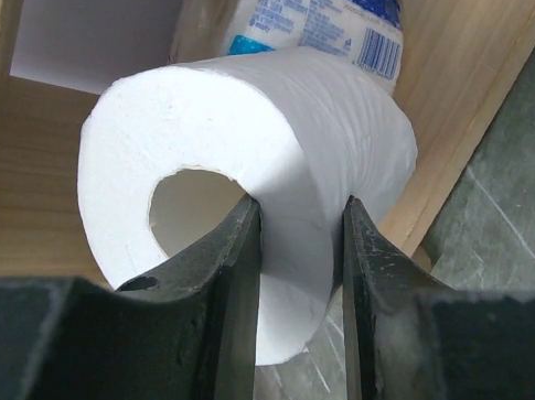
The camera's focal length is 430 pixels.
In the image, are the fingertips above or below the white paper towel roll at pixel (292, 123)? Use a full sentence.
In the image, the fingertips are below the white paper towel roll at pixel (292, 123).
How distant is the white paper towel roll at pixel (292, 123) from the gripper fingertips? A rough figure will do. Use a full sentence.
The gap between the jaw tips and the white paper towel roll at pixel (292, 123) is about 4 centimeters.
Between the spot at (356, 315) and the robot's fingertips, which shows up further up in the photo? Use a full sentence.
In the photo, the robot's fingertips appear further up.
